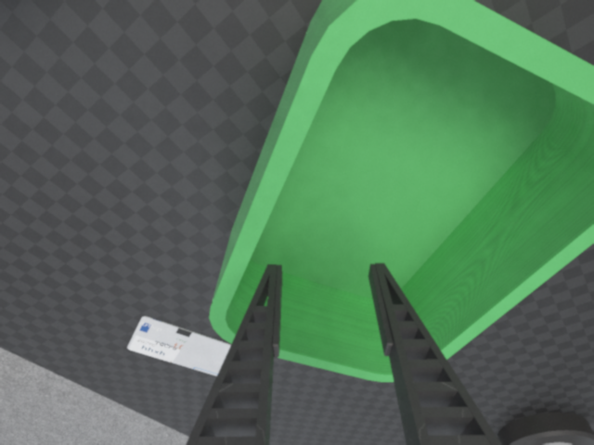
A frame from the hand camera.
Judging by depth only, is the card @ (178, 346) nearer to the viewer than the bin @ (413, 178)? Return JSON.

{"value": false}

Tell me the distance from the camera to the point at (426, 231). Use centimeters. Return JSON.

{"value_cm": 21.2}

Please give distance of the card @ (178, 346) from the bin @ (413, 178). Use centimeters. Return JSON.

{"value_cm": 23.7}

